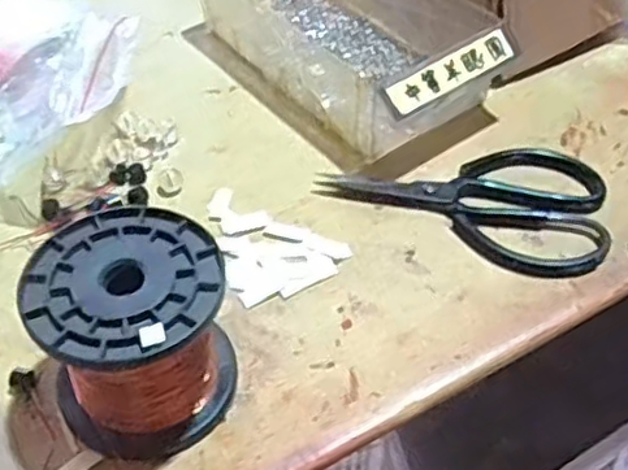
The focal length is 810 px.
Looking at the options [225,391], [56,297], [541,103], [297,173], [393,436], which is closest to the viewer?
[56,297]

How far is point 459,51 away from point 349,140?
0.098 m

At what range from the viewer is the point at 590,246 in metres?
0.513

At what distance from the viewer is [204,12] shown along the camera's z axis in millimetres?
669

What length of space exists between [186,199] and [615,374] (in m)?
0.963

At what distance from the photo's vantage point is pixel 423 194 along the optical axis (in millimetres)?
537

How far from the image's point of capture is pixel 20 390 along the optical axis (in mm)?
436

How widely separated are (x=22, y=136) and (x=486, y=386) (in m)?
0.803

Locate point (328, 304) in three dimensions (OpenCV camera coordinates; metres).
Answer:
(0.009, 0.042, 0.484)

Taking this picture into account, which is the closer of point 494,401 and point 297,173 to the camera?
point 297,173

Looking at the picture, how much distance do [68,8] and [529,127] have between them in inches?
15.81

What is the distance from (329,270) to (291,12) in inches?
11.07

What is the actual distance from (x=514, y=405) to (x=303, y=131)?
734mm

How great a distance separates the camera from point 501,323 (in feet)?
1.555

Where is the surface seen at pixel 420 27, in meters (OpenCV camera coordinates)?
(0.084, -0.163, 0.637)

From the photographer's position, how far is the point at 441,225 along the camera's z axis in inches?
20.68

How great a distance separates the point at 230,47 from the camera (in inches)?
25.90

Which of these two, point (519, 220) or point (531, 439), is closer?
point (519, 220)

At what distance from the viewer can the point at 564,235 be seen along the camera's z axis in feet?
1.703

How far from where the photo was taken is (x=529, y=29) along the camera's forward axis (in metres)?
0.594

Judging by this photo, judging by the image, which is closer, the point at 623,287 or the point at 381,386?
the point at 381,386

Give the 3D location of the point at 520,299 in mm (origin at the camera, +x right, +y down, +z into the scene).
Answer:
(124, 39, 487)

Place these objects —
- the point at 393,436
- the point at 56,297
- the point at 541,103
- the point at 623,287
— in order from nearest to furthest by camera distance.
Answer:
the point at 56,297 < the point at 623,287 < the point at 541,103 < the point at 393,436
